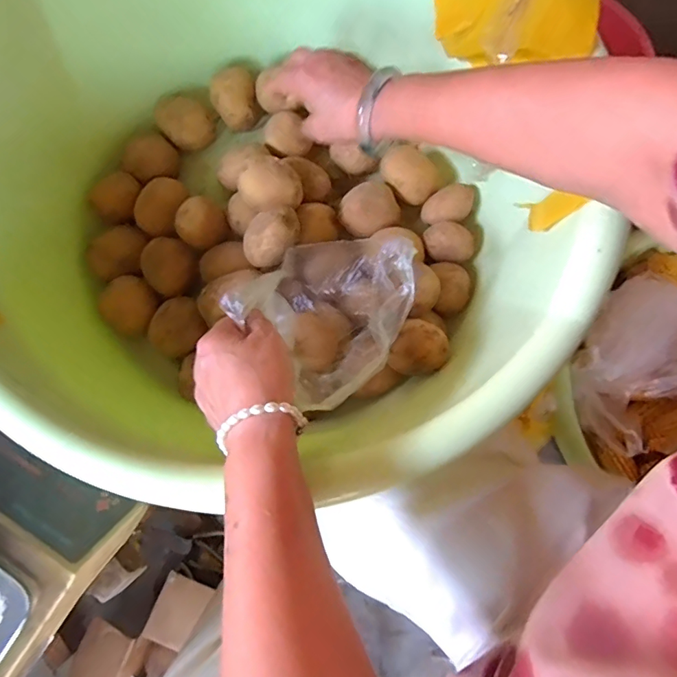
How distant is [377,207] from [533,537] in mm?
364

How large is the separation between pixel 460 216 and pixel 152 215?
1.147 feet

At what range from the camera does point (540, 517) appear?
0.353m

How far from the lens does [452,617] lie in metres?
0.363

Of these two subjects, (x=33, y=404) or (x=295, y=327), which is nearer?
(x=33, y=404)

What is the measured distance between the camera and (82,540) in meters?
0.431

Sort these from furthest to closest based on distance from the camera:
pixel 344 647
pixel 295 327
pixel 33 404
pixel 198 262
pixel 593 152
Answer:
pixel 198 262 > pixel 295 327 > pixel 33 404 > pixel 593 152 > pixel 344 647

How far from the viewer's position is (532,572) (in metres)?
0.346

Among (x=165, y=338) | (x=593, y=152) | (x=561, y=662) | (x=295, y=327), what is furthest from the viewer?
(x=165, y=338)

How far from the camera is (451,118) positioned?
1.105ft

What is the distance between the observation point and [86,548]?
42.6 cm

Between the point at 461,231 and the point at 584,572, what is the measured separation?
0.384 metres

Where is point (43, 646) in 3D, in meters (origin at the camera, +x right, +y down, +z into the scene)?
(-0.275, 0.287, 0.437)

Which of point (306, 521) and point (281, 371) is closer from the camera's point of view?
point (306, 521)

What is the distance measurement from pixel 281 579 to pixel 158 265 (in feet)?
1.249

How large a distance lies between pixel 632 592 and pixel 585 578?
0.019 m

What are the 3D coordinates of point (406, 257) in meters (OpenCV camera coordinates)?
(0.059, -0.071, 0.409)

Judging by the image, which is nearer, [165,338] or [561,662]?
[561,662]

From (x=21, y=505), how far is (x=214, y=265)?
29.7 centimetres

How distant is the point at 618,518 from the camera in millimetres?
215

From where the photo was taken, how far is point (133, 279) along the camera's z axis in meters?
0.513

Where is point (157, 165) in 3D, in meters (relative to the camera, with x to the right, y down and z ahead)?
(-0.214, -0.205, 0.554)

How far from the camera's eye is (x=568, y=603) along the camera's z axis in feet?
0.676
